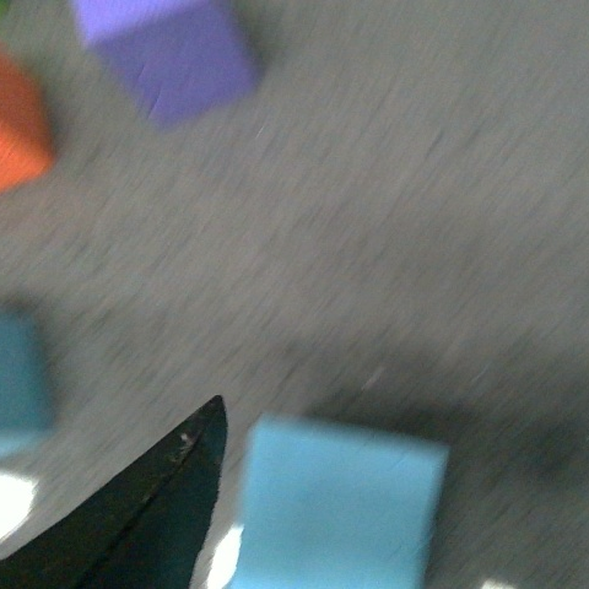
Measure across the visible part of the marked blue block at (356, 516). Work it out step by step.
Physical size: about 5.6 cm
Endpoints: (242, 500), (431, 527)
Apparent size = sqrt((431 - 242)^2 + (527 - 500)^2) = 191 px
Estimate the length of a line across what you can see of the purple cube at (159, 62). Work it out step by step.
Physical size: about 7.0 cm
Endpoints: (106, 62), (253, 62)
Apparent size = 253 - 106 = 147 px
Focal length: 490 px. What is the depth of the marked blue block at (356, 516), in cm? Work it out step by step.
Distance = focal length * physical size / apparent size = 490 * 5.6 / 191 = 14.4 cm
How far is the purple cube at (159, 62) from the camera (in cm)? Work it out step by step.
Distance = focal length * physical size / apparent size = 490 * 7.0 / 147 = 23.3 cm
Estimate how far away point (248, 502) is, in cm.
14.4
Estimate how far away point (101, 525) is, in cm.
6.5
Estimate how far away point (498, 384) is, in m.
0.211
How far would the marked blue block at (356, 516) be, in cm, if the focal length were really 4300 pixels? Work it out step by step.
Distance = focal length * physical size / apparent size = 4300 * 5.6 / 191 = 126.1 cm
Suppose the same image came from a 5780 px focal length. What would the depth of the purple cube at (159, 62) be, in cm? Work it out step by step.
Distance = focal length * physical size / apparent size = 5780 * 7.0 / 147 = 275.2 cm
